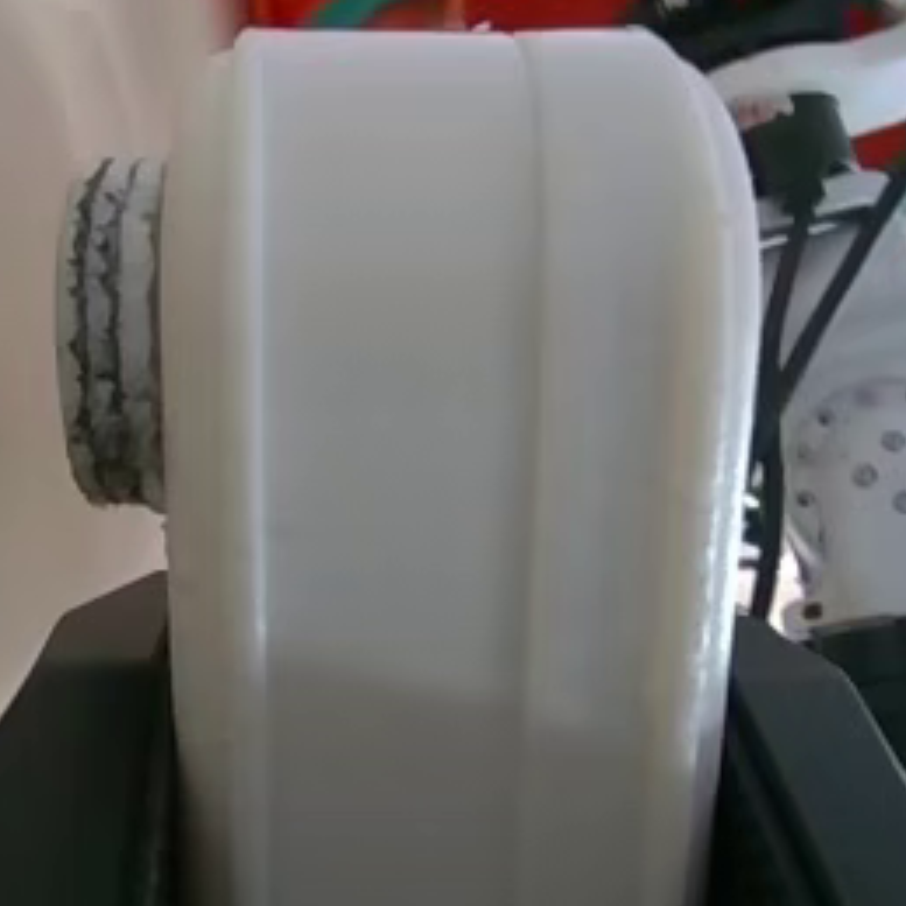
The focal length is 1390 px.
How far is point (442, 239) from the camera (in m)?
0.06
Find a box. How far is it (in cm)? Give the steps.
Position in the image: (432, 659)
Edge pixels: (176, 692), (725, 692)
Apparent span = 725 - 176 = 549 px
True span ~ 2.6 cm
Depth = focal length * true span / apparent span = 1390 * 2.6 / 549 = 6.6 cm
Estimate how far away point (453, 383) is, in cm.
6.4
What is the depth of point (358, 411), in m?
0.06
